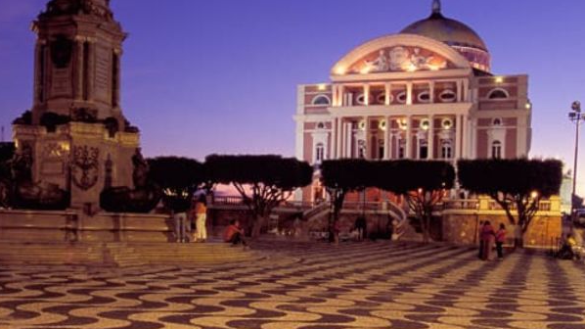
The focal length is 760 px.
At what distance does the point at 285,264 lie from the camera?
22.9 m

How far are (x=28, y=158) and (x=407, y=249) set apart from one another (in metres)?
22.0

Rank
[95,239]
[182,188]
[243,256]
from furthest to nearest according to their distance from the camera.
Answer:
[182,188], [243,256], [95,239]

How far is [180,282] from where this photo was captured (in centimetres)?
1510

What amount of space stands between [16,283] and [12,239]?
22.2 feet

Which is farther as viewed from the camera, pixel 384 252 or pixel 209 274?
pixel 384 252

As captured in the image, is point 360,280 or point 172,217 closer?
point 360,280

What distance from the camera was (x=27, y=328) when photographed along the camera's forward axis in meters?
8.47

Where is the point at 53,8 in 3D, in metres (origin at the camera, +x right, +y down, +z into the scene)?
(-7.12, -4.64, 22.71)

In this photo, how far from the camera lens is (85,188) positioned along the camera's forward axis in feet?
70.9

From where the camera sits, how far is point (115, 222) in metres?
21.5

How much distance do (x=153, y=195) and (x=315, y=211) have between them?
131 feet

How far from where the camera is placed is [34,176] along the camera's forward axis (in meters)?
21.8

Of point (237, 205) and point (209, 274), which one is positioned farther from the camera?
point (237, 205)

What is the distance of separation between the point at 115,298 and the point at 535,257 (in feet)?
81.2

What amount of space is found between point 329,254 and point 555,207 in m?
28.6

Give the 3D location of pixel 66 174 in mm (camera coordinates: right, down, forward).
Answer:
(-6374, 292, 21492)

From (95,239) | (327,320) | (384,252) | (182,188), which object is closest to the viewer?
(327,320)

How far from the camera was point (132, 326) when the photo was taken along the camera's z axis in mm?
8842

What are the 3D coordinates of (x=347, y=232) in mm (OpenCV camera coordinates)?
(3839, 4721, 52685)

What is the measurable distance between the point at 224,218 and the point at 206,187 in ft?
33.9

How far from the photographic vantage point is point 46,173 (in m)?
21.6

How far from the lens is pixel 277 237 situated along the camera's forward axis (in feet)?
159
